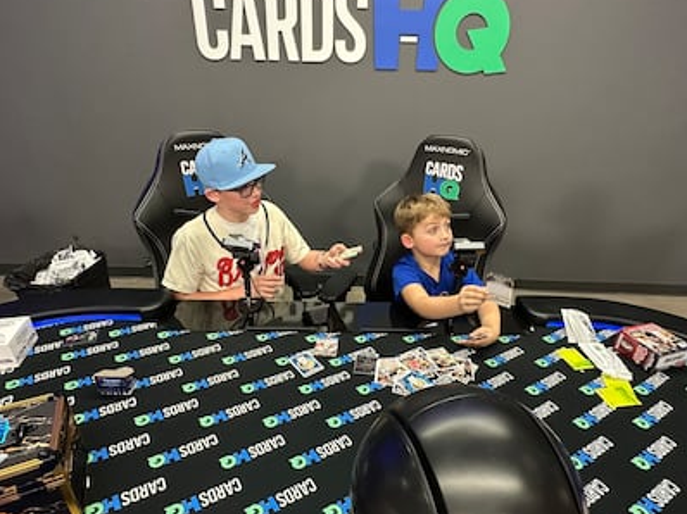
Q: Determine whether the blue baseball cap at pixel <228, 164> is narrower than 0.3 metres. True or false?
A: True
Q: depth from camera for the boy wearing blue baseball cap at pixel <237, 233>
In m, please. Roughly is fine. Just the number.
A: 1.8
